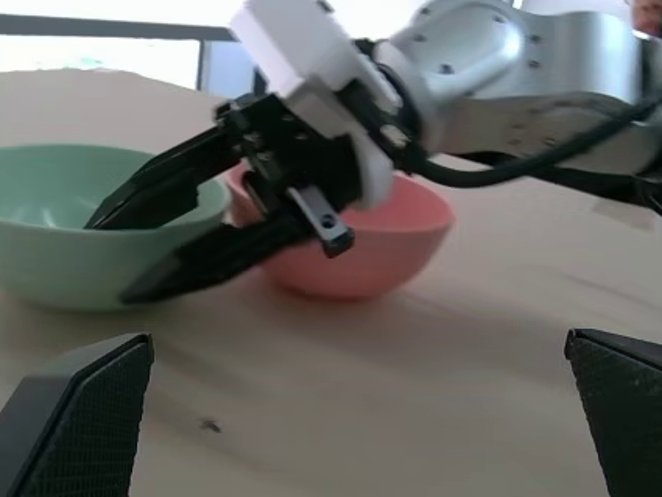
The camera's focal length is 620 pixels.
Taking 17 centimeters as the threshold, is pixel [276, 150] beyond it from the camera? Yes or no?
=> Yes
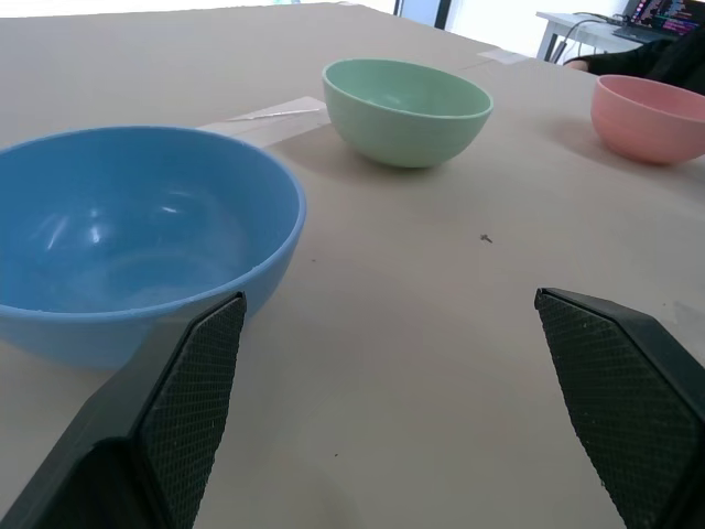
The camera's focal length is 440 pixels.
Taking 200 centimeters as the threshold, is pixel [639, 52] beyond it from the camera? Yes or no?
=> No
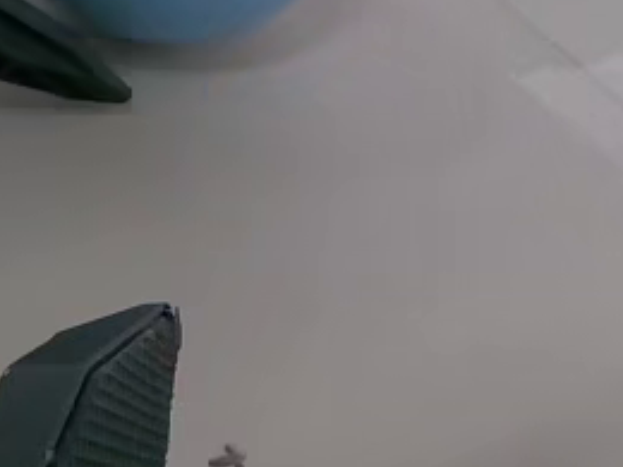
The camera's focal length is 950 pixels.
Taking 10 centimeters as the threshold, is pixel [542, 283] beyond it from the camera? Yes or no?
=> Yes
